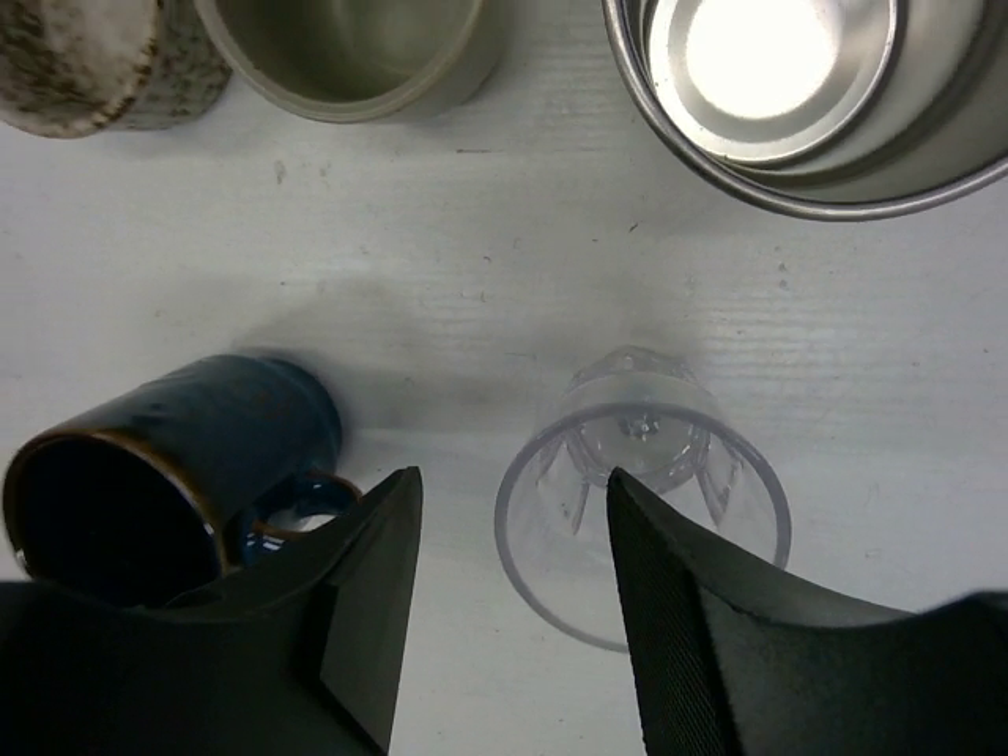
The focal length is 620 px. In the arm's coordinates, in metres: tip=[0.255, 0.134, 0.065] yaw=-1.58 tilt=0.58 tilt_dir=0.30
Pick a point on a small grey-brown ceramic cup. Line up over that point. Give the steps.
Small grey-brown ceramic cup: at (88, 66)
Going straight down, the gripper lands at: (547, 386)
Offset right in the picture ≈ -0.141 m
Offset up in the picture ≈ 0.098 m
Picture right, in the arm's axes = (cos(yaw), sin(yaw)) = (cos(-1.58), sin(-1.58)) = (-0.009, -1.000)
Picture up, in the arm's axes = (-sin(yaw), cos(yaw)) = (1.000, -0.009)
Move = offset right × picture right + offset up × picture up = -0.141 × (-0.009, -1.000) + 0.098 × (1.000, -0.009) = (0.099, 0.140) m
New position = tip + move = (0.255, 0.134) + (0.099, 0.140) = (0.354, 0.274) m
Distance to move = √(0.099² + 0.140²) = 0.171 m
Lined up before moving (within 0.02 m)? 0.171 ≥ 0.02, so no
